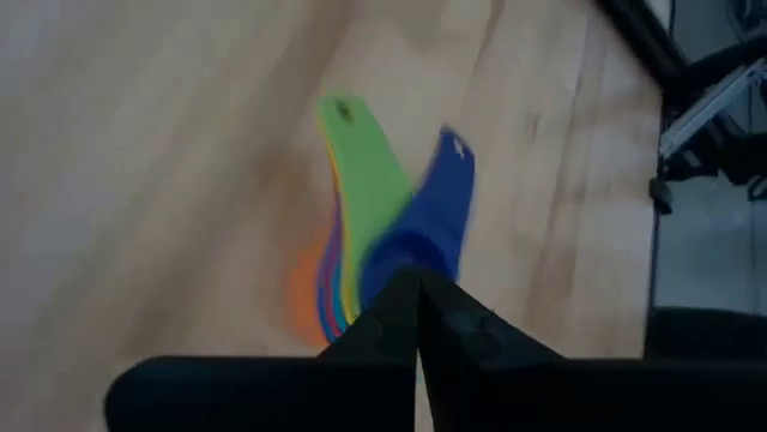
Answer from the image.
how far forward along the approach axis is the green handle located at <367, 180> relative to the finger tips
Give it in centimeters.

Around 8.0 cm to go.

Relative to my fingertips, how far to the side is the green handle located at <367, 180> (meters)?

Should be 0.019 m to the left.

